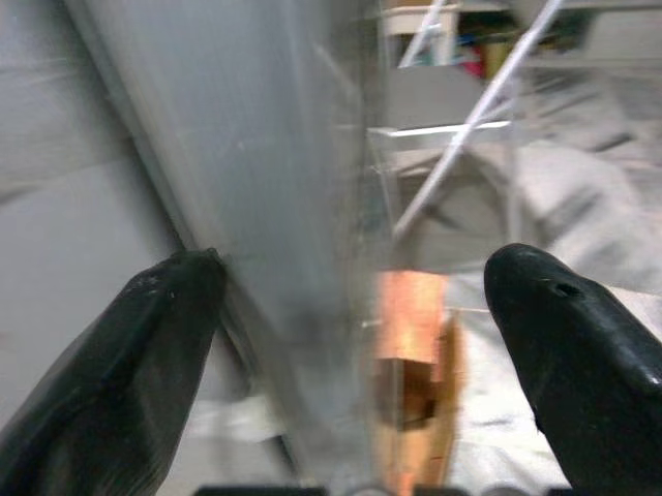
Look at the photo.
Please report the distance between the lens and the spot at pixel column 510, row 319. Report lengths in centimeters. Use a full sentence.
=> The spot at pixel column 510, row 319 appears at a camera distance of 9.2 cm.
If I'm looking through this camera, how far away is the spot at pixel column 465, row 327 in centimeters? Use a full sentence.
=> In this image, the depth of the spot at pixel column 465, row 327 is roughly 93.9 cm.
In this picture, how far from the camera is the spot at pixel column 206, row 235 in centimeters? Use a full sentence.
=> The depth of the spot at pixel column 206, row 235 is 9.3 cm.
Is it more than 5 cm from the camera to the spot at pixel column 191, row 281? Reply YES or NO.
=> YES.
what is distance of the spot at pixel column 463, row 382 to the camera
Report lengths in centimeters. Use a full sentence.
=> The distance between the lens and the spot at pixel column 463, row 382 is 86.9 cm.
